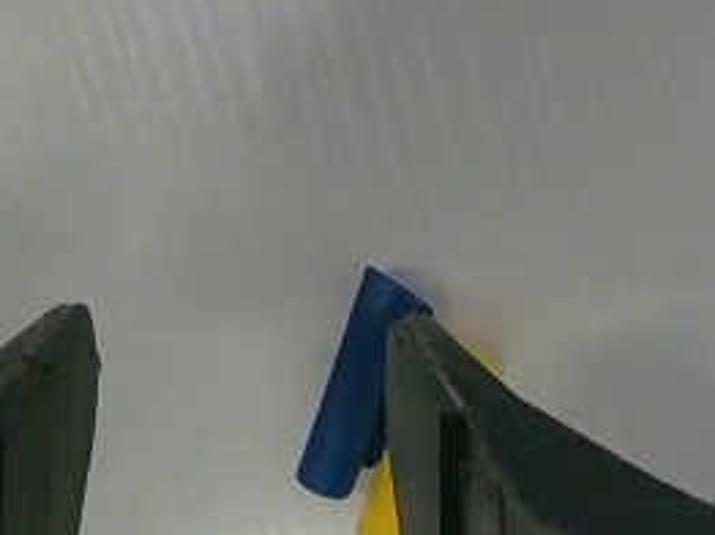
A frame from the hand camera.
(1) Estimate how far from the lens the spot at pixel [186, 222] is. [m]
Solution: The spot at pixel [186, 222] appears at a camera distance of 0.203 m.
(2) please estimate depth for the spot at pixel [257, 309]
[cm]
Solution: The depth of the spot at pixel [257, 309] is 20.3 cm.
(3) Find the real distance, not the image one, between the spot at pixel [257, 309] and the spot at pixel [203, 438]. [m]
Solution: Measured point to point, the spot at pixel [257, 309] and the spot at pixel [203, 438] are 0.027 m apart.
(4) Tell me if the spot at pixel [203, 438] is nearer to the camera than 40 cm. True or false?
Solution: True.
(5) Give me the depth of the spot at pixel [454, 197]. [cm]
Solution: From the lens, the spot at pixel [454, 197] is about 19.7 cm away.
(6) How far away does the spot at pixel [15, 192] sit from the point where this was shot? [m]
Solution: The estimated depth of the spot at pixel [15, 192] from the camera is 0.206 m.
